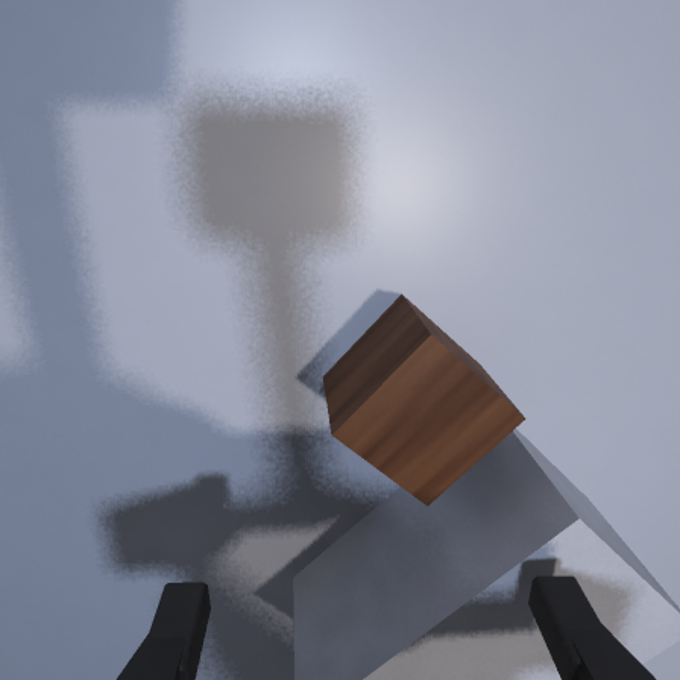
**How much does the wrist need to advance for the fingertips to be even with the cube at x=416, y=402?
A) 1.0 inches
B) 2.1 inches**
A

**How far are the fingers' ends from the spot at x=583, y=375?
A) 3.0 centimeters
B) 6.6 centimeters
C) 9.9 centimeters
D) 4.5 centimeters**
C

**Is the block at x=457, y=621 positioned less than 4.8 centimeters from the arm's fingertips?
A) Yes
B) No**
A

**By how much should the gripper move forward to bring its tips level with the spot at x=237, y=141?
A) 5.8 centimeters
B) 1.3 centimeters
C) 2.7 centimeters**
A

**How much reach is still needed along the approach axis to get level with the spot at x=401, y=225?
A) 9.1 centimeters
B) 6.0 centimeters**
B

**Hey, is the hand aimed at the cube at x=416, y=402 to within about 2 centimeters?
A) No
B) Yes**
A

